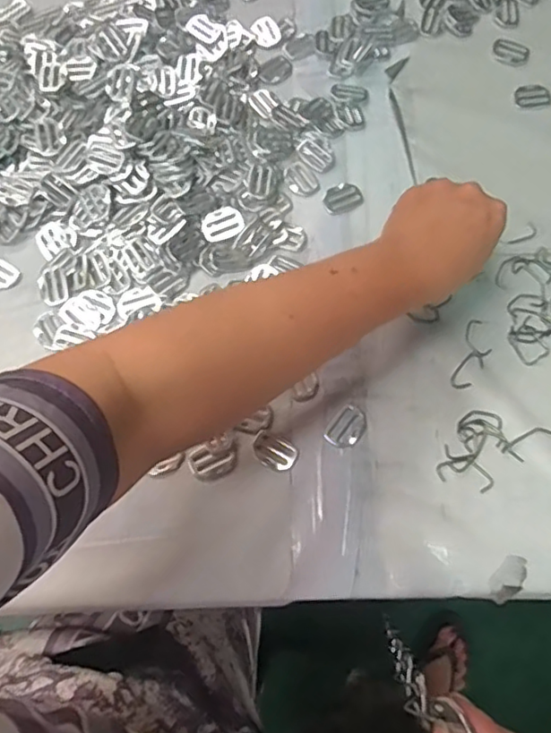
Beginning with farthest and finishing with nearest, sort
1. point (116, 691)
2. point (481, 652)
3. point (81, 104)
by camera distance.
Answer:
point (481, 652) → point (81, 104) → point (116, 691)

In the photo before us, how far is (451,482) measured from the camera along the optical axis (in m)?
0.42

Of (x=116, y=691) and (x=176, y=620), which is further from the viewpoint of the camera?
(x=176, y=620)

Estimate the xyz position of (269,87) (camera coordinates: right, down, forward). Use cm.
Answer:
(-0.6, -25.8, 54.6)

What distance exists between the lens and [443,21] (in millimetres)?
562

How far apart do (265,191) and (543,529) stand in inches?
13.39

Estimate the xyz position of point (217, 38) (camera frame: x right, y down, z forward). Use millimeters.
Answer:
(-55, -310, 558)

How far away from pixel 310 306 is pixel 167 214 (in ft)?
0.66

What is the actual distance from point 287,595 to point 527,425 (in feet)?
0.70

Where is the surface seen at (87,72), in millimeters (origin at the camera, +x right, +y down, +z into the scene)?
(-166, -261, 525)

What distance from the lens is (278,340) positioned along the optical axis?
335mm

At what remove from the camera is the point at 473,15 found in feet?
1.84

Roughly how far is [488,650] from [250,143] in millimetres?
961

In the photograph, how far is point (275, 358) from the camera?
33.8 cm

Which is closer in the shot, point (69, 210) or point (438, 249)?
point (438, 249)

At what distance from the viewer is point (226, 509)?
1.404 feet

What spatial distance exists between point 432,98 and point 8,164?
380 millimetres

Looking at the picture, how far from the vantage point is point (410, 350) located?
0.46 metres

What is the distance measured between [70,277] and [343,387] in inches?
9.37

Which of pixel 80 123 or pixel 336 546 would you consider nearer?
pixel 336 546

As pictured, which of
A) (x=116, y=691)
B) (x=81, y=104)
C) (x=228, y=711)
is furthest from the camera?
(x=81, y=104)

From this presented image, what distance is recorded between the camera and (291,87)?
21.56 inches

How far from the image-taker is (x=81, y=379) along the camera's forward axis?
29.1 centimetres
